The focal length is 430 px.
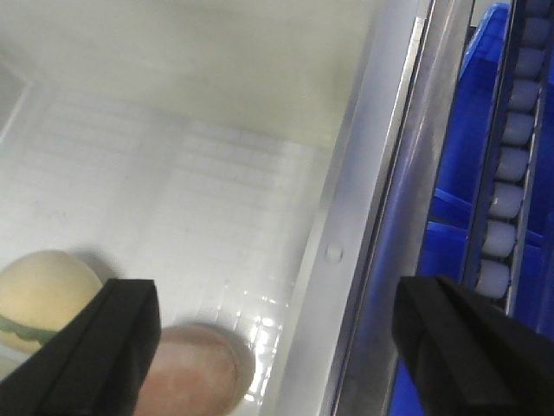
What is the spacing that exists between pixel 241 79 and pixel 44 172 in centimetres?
23.9

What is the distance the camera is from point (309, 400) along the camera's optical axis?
149 mm

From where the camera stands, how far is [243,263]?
1.180 feet

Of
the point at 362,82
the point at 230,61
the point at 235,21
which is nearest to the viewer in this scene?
the point at 362,82

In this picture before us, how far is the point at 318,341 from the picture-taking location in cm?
15.7

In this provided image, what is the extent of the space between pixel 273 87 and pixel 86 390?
0.255m

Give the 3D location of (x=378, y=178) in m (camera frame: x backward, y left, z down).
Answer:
(-0.165, -0.040, -0.007)

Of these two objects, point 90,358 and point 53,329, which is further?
point 53,329

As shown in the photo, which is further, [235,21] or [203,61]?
[203,61]

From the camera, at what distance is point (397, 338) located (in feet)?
0.358

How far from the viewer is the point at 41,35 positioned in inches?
12.98

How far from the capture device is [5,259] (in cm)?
38.2

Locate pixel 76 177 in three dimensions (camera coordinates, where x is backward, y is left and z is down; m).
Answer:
(-0.411, 0.191, -0.018)

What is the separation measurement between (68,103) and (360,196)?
1.196ft

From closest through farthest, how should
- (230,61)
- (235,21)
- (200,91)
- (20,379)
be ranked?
(20,379) < (235,21) < (230,61) < (200,91)

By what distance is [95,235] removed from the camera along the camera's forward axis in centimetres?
38.2

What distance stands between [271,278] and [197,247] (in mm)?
70

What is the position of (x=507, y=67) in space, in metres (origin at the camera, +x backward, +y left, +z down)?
(-0.394, -0.214, -0.119)

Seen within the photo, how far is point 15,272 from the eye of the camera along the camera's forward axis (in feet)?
1.041

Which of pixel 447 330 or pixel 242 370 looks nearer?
pixel 447 330

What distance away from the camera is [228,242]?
36.9 centimetres

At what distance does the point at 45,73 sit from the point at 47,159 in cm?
8.3
